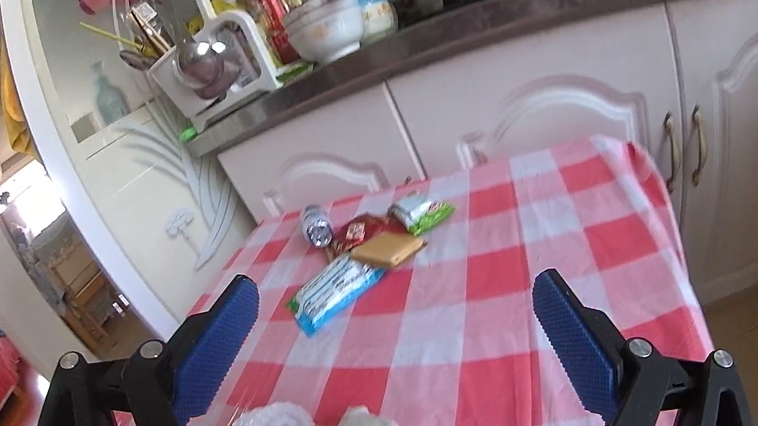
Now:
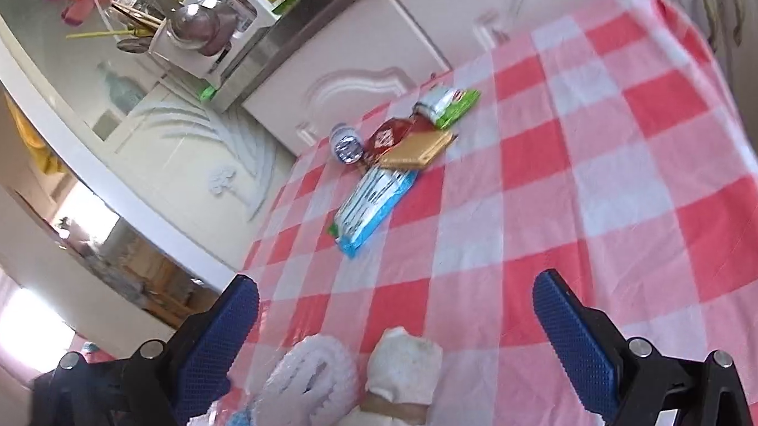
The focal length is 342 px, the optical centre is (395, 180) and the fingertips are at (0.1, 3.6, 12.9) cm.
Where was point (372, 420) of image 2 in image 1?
out of view
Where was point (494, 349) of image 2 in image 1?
out of view
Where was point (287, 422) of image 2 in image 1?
out of view
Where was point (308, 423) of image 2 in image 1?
out of view
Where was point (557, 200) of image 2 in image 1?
[515, 315]
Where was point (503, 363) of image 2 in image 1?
out of view
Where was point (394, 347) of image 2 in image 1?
[360, 422]
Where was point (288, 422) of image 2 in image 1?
out of view
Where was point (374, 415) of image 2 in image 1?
out of view
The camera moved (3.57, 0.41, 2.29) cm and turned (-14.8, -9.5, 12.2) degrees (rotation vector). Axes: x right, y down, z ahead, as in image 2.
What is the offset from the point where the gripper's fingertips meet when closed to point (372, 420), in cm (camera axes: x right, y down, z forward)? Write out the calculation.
Same point in image 1: out of view, so can't triangulate
Depth by eye ~ 14.8 cm
Right of the camera ~ -1.2 cm
Down from the camera ~ 12.7 cm
From the fingertips = (right, down, depth) - fingertips = (-1.2, 12.7, 14.8) - (0.1, 3.6, 12.9) = (-1.3, 9.1, 1.9) cm
If I closed now, would that point be between the fingertips? no
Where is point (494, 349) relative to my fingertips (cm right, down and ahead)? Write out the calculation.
Same point in image 1: out of view, so can't triangulate
Depth by eye ~ 16.8 cm
Right of the camera ~ 5.6 cm
Down from the camera ~ 9.5 cm
From the fingertips = (right, down, depth) - fingertips = (5.6, 9.5, 16.8) - (0.1, 3.6, 12.9) = (5.5, 5.9, 3.9) cm
If I closed now, would that point be between the fingertips? no
